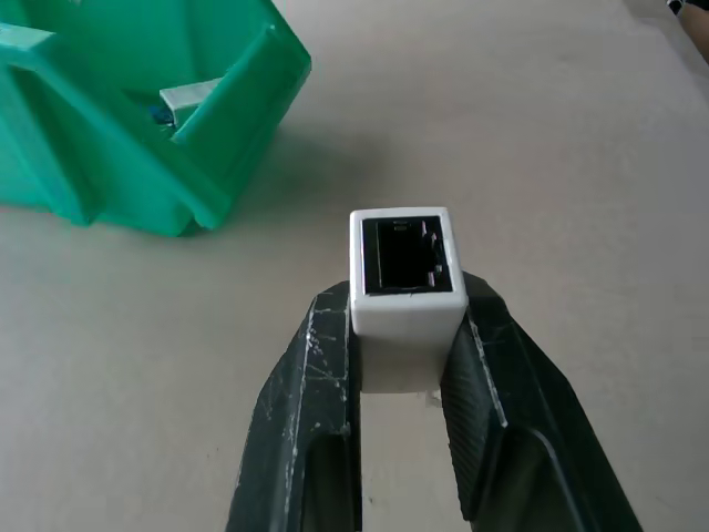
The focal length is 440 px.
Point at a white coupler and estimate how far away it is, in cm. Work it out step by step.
Pixel: (401, 266)
Edges: (405, 207), (411, 390)
Span in the image = sqrt((411 - 405)^2 + (390 - 207)^2) = 183 px
Physical span: about 3.5 cm
Distance = focal length * physical span / span in the image = 440 * 3.5 / 183 = 8.4 cm
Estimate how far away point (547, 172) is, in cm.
22.0
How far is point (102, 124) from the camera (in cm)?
12.7
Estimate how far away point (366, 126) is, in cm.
23.3
